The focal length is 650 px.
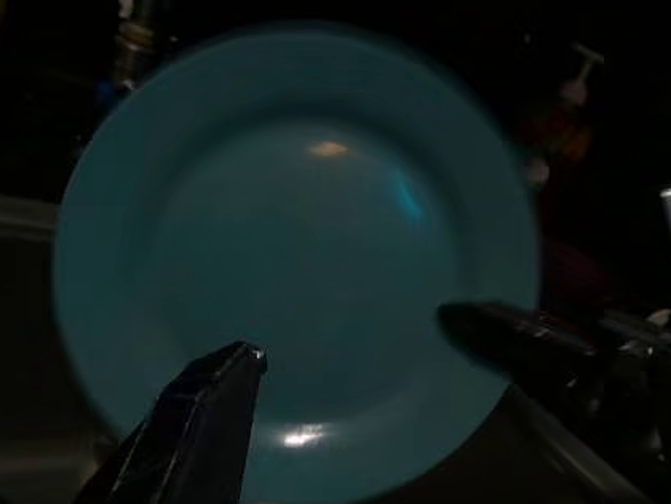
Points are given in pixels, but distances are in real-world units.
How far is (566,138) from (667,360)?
2.120ft

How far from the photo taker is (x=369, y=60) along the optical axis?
0.25m

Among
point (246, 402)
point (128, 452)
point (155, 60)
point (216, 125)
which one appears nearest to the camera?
point (128, 452)

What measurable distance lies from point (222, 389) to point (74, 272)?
0.626 feet

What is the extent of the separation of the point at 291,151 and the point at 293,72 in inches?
1.19

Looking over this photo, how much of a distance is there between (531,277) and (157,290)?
0.15m

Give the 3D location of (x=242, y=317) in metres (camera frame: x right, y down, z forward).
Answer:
(-0.038, 0.027, 0.272)

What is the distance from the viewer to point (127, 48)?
0.45 m

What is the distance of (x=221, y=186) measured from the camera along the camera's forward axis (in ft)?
0.88

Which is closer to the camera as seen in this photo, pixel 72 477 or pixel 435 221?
pixel 435 221

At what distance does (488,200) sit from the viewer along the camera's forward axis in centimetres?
25.9

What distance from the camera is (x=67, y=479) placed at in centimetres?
47.7

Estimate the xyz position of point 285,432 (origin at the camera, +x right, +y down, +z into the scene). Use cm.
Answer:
(-2.2, 8.0, 28.7)

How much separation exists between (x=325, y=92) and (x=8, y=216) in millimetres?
270

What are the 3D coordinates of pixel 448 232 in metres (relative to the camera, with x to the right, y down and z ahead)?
(0.047, -0.008, 0.267)

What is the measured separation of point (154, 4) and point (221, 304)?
26.9 centimetres

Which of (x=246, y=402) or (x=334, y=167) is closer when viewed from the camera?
(x=246, y=402)

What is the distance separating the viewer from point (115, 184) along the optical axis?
25.9cm

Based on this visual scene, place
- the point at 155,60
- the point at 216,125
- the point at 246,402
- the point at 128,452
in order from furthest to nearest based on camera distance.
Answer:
the point at 155,60
the point at 216,125
the point at 246,402
the point at 128,452

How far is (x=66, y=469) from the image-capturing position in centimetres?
48.3

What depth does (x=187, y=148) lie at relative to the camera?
0.859 feet

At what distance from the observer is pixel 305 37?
0.25 meters

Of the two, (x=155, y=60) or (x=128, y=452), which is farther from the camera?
(x=155, y=60)
